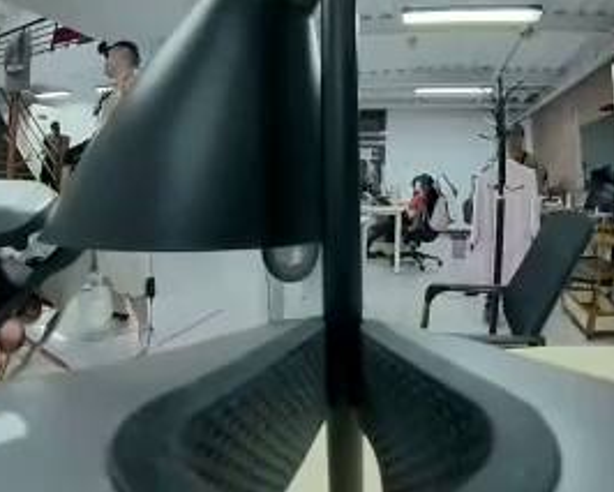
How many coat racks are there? One.
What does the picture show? A wide indoor workspace with people, an office chair and a coat rack, seen past a dark cone-shaped object and a dark vertical bar close to the camera.
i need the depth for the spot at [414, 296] Seen from the camera, the spot at [414, 296] lies at a depth of 10.7 ft.
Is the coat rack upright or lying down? The coat rack is standing upright.
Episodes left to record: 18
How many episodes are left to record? There are 18 episodes left to record.
